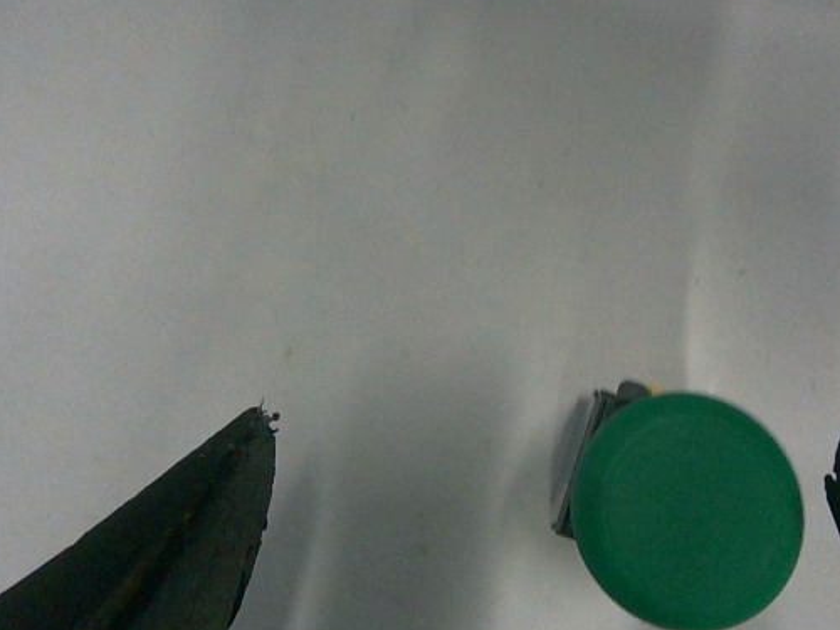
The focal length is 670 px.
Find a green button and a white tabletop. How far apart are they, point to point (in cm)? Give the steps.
Green button: at (687, 511), depth ≈ 10.6 cm
White tabletop: at (358, 118), depth ≈ 20.9 cm
Difference in the image plane ≈ 11.4 cm
Depth difference = 20.9 − 10.6 = 10.3 cm
Total distance = √(difference in the image plane² + depth difference²) = √(11.4² + 10.3²) = 15.4 cm
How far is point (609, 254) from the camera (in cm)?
19.8
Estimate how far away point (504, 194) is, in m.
0.203
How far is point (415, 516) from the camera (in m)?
0.182
